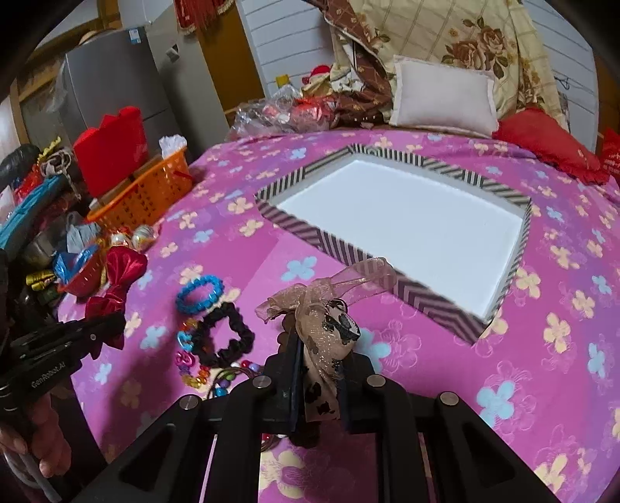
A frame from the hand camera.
does the spot at pixel (252, 432) sit closer to the lens than the spot at pixel (405, 356) does
(yes/no)
Answer:
yes
distance camera the spot at pixel (430, 136)
No need to be exact. Spell it out.
Answer:
forty-six centimetres
Of the two, the spot at pixel (225, 355) and the spot at pixel (301, 127), which is closest to the camera?
Answer:
the spot at pixel (225, 355)
Give me the range from the camera to the spot at pixel (480, 392). No need to be exact. Spell it out.
Answer:
thirteen centimetres
Estimate how far from the lens the spot at pixel (268, 441) is. No need to be exact. Spell it out.
Answer:
fourteen centimetres
Estimate, in the real 3D scene, the distance from the spot at pixel (252, 432) to the spot at pixel (430, 136). No need to be exact. Spell it out.
Answer:
sixty-four centimetres
